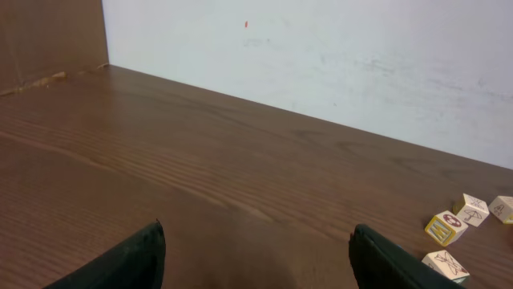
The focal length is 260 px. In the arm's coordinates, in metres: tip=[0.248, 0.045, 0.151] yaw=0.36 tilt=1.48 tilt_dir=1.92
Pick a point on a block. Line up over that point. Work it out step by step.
Block: pixel (446, 228)
Going straight down, the gripper lands: below the picture
Gap right in the picture ≈ 0.269 m
Gap up in the picture ≈ 0.164 m
Picture right, in the arm's axes = (cos(yaw), sin(yaw)) = (cos(0.36), sin(0.36)) = (0.936, 0.352)
Picture up, in the arm's axes = (-sin(yaw), cos(yaw)) = (-0.352, 0.936)
Move = gap right × picture right + gap up × picture up = 0.269 × (0.936, 0.352) + 0.164 × (-0.352, 0.936) = (0.194, 0.248) m
New position = tip + move = (0.248, 0.045) + (0.194, 0.248) = (0.442, 0.293) m
Distance to move = √(0.194² + 0.248²) = 0.315 m
Already lined up (within 0.02 m)? 0.315 ≥ 0.02, so no
